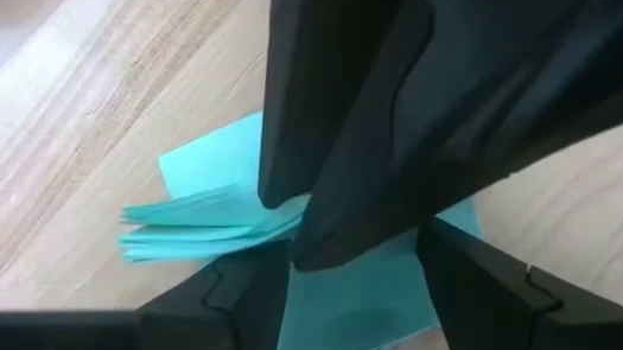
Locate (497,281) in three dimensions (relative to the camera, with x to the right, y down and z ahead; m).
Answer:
(0.035, 0.020, 0.070)

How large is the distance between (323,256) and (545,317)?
3.9 centimetres

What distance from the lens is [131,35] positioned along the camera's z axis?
10.5cm

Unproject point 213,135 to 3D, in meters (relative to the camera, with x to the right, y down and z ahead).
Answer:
(-0.025, -0.010, 0.101)

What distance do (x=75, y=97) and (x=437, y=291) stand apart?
0.352ft

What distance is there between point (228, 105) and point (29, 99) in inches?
2.16

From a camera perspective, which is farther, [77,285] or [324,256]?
[77,285]

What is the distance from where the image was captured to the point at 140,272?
0.098m

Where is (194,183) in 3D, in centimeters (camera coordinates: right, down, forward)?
(-3.0, 0.2, 10.1)

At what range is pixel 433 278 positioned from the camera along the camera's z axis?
9.7cm

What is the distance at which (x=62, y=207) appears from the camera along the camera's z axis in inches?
3.99

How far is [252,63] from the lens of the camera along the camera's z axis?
10.3 cm

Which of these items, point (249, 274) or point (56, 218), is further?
point (56, 218)

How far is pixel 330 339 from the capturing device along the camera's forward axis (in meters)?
0.099

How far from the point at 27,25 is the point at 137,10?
1.22 inches

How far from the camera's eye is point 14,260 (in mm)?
102

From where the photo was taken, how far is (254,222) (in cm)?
9.7

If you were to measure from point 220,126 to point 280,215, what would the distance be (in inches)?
1.12

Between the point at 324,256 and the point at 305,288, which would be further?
the point at 305,288

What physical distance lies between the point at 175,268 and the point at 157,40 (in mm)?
60

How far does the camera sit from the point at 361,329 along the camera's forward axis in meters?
0.099
